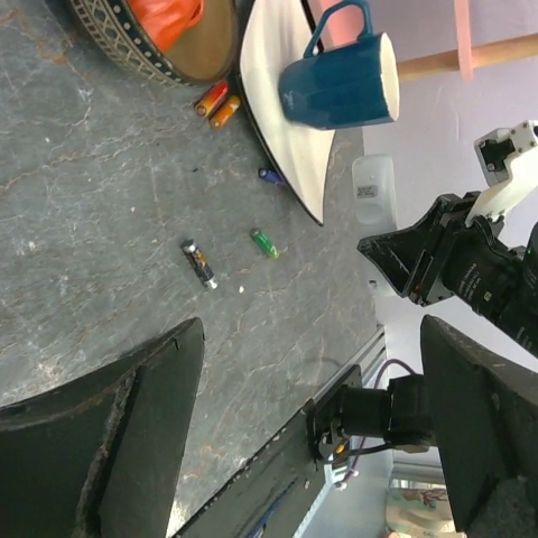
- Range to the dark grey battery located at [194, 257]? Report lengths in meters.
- 0.316 m.
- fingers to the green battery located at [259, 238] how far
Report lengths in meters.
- 0.269 m.
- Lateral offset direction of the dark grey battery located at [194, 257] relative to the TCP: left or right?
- Left.
